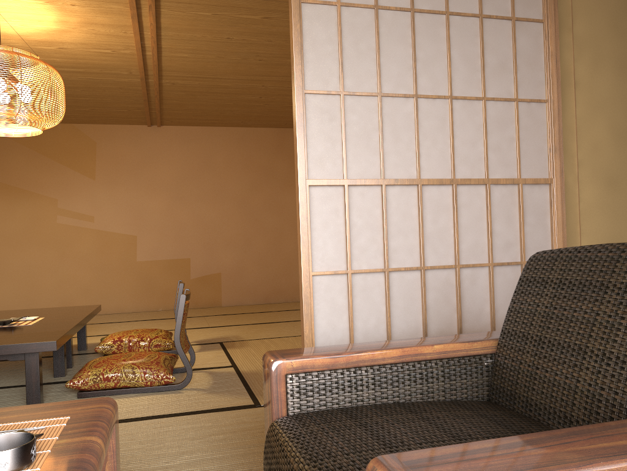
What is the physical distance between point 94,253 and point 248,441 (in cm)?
558

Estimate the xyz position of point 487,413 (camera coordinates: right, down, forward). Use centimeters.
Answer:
(40, 38, 125)

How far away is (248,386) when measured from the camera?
313 centimetres

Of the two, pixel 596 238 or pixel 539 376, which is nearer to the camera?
pixel 539 376

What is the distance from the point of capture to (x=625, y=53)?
215 centimetres

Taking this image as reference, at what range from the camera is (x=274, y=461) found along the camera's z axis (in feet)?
3.68

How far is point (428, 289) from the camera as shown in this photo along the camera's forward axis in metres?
2.76

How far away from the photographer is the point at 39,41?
4.32 meters

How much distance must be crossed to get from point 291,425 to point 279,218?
21.8 feet

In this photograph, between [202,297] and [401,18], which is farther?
[202,297]

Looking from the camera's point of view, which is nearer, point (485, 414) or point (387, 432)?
point (387, 432)

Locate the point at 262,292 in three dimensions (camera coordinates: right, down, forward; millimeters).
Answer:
(-717, 658, 7701)

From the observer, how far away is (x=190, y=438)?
230 centimetres

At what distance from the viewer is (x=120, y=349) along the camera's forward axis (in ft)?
13.3

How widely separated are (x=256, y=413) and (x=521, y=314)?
161cm

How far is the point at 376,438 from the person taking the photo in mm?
1062

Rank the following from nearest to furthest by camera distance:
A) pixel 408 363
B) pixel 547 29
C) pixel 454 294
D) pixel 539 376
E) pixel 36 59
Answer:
1. pixel 539 376
2. pixel 408 363
3. pixel 547 29
4. pixel 454 294
5. pixel 36 59

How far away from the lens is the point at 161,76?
5.29 meters

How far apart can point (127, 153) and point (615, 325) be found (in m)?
7.03

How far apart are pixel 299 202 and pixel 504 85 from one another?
2473mm

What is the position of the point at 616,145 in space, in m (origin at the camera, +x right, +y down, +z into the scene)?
(1.19, -0.40, 2.13)

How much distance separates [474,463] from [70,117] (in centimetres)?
713

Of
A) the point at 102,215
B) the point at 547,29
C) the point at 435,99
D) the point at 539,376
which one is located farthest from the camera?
the point at 102,215
